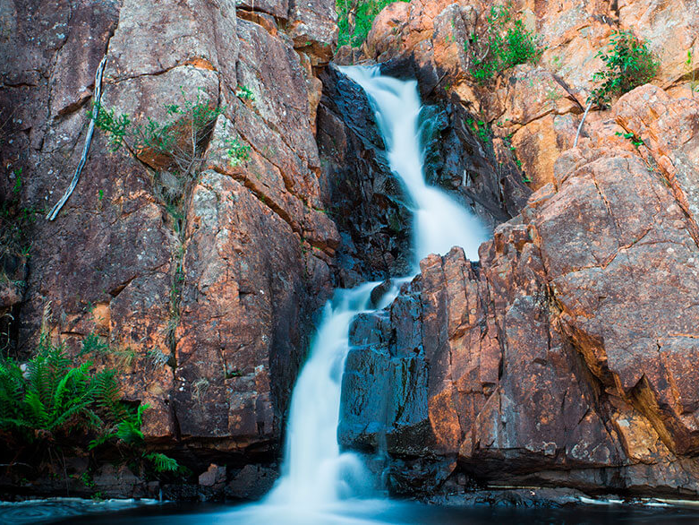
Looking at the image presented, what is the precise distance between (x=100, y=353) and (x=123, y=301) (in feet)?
2.62

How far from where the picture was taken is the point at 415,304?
397 inches

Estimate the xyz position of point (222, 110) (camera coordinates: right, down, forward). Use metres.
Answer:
(-2.07, -2.48, 11.00)

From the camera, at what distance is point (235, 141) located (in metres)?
10.8

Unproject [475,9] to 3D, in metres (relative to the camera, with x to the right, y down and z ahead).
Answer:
(3.27, -6.53, 17.02)

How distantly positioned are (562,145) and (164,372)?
31.4 feet

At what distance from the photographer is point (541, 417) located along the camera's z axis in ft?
27.1

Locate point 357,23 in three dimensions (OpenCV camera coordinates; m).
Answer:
(0.27, -7.62, 21.27)

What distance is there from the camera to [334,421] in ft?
31.6

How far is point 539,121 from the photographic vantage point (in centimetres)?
1454

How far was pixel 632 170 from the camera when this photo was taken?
351 inches

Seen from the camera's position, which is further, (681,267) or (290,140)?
(290,140)

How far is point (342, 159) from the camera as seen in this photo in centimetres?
1444

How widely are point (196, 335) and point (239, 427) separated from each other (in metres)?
1.42

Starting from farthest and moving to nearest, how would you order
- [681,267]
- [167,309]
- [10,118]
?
[10,118]
[167,309]
[681,267]

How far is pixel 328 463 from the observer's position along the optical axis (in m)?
9.26

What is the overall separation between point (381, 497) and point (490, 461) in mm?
1602

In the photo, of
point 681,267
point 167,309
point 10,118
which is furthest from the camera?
point 10,118

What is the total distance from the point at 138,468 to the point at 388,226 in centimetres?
700

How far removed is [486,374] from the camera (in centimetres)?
873

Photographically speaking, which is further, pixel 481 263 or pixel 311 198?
pixel 311 198

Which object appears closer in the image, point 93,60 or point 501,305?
point 501,305

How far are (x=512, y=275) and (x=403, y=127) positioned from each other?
796cm
